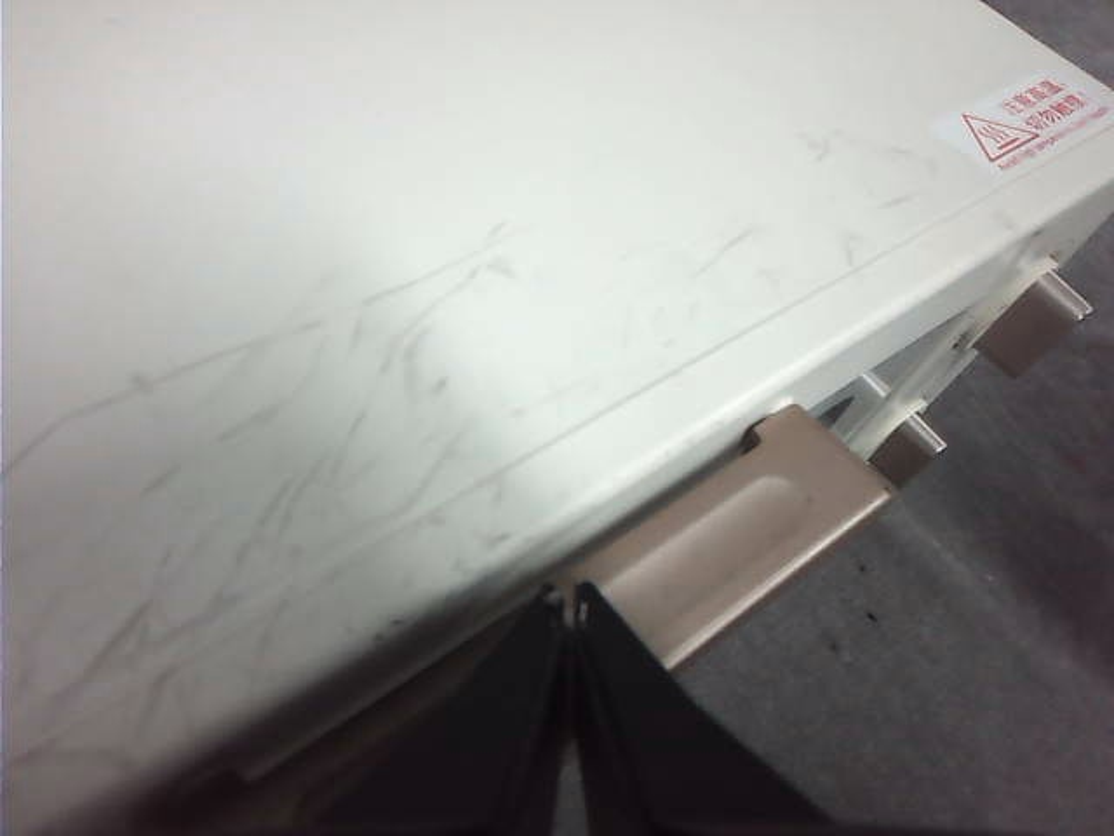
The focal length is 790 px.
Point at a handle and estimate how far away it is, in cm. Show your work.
Location: (749, 542)
Edges: (694, 491), (772, 589)
Size in pixels = √((772 - 694)² + (589 - 491)²) = 125 px
Actual size ≈ 2.2 cm
Depth = focal length · actual size / size in pixels = 790 · 2.2 / 125 = 13.9 cm
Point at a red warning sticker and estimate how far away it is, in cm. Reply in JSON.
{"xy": [1027, 122], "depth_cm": 20.5}
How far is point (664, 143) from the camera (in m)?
0.179
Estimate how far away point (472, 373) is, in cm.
13.9
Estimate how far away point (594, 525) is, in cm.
13.6
